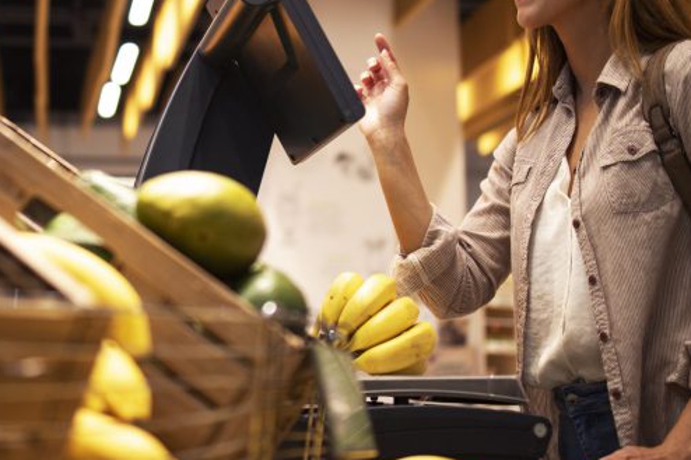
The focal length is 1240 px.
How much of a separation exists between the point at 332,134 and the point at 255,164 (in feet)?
0.83

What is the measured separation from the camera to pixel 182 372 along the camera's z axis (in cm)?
102

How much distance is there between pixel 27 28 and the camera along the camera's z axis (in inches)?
525

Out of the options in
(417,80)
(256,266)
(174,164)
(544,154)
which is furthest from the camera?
(417,80)

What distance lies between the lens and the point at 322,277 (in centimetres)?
783

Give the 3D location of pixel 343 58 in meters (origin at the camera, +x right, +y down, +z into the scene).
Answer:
(-0.01, -1.09, 7.88)

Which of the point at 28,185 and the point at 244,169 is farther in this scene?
the point at 244,169

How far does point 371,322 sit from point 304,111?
1.22m

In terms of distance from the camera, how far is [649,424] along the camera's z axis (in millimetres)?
1952

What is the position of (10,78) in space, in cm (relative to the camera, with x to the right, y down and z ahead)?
(-392, -176, 1420)

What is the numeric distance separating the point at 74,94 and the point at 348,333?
11989 millimetres

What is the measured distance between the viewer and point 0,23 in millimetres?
12955

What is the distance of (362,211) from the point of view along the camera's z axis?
7.82 m

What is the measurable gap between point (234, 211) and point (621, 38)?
3.63 feet

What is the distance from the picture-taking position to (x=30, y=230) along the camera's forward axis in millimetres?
1279

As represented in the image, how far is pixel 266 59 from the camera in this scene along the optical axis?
1.88m

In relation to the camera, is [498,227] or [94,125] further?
[94,125]

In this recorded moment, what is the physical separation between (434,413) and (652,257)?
48 centimetres

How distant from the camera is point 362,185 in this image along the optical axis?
7.84 metres

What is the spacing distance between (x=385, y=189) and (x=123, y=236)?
1.20 meters

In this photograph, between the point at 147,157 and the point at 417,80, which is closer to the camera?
the point at 147,157

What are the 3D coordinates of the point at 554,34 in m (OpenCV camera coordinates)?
(0.39, -0.37, 2.37)

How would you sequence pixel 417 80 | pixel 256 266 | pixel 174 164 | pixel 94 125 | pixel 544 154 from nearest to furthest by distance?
pixel 256 266
pixel 174 164
pixel 544 154
pixel 417 80
pixel 94 125
